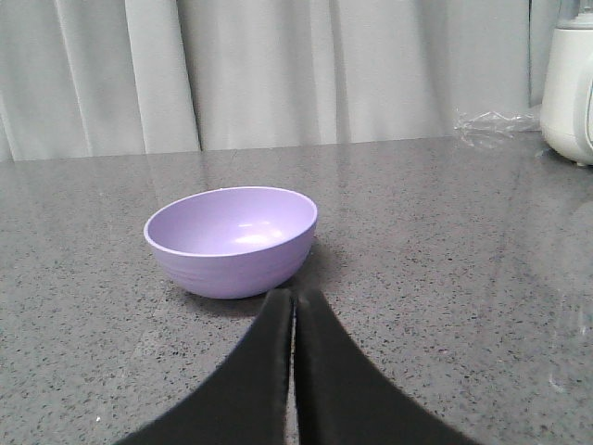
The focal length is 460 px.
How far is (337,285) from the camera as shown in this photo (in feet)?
1.18

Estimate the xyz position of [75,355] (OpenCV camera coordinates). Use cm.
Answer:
(-14.3, 9.5, 30.4)

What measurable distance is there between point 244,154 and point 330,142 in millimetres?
149

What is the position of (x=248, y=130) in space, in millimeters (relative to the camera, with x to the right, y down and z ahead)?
(-78, -134, 786)

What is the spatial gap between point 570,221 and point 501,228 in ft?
0.22

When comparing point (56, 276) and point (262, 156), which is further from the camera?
point (262, 156)

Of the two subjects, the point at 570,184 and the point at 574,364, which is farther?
the point at 570,184

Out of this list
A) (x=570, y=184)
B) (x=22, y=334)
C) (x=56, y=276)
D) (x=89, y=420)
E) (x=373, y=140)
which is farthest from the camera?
(x=373, y=140)

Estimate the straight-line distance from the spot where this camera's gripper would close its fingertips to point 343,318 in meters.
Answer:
0.21

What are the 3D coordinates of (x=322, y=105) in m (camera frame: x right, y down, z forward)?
(0.047, -0.173, 0.767)

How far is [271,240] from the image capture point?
0.40 m

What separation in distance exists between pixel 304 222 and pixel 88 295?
183 millimetres

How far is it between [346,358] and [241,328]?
24.3 cm

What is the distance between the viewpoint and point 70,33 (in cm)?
71.6

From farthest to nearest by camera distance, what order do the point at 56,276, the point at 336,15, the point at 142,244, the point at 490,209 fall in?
the point at 336,15
the point at 490,209
the point at 142,244
the point at 56,276

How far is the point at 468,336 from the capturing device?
11.63 inches

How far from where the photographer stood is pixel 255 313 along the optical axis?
331 millimetres

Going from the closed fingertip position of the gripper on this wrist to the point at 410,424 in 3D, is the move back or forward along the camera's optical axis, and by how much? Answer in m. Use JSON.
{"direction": "back", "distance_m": 0.057}

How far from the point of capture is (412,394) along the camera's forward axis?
0.25m

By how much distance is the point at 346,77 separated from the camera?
76.0 centimetres

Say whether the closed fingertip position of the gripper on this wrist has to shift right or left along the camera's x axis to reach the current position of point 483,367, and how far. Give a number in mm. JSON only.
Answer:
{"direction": "right", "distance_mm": 109}

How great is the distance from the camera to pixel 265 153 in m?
0.75

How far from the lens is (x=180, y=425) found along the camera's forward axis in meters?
0.06

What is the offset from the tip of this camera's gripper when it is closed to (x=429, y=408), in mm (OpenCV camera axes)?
(71, 75, 124)

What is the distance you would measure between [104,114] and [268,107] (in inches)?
10.69

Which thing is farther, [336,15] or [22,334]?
[336,15]

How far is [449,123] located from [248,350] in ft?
2.50
